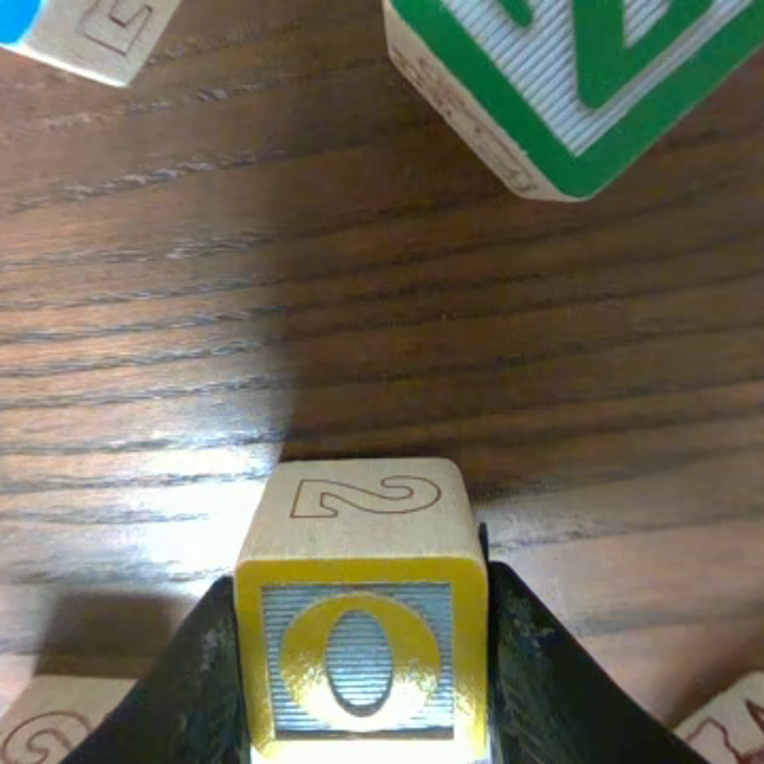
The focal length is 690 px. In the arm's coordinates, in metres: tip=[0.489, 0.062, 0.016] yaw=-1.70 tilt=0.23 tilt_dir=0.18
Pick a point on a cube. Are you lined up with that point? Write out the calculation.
Cube: at (361, 565)
Going straight down, the gripper lands at: (345, 631)
Offset right in the picture ≈ 0.003 m
Offset up in the picture ≈ 0.017 m
Picture right, in the arm's axes = (cos(yaw), sin(yaw)) = (cos(-1.70), sin(-1.70)) = (-0.129, -0.992)
Picture up, in the arm's axes = (-sin(yaw), cos(yaw)) = (0.992, -0.129)
Move = offset right × picture right + offset up × picture up = 0.003 × (-0.129, -0.992) + 0.017 × (0.992, -0.129) = (0.016, -0.005) m
Goal = tip + move = (0.489, 0.062) + (0.016, -0.005) = (0.505, 0.057) m
Distance to move = √(0.016² + (-0.005)²) = 0.017 m
Lined up (within 0.02 m)? 0.017 < 0.02, so yes
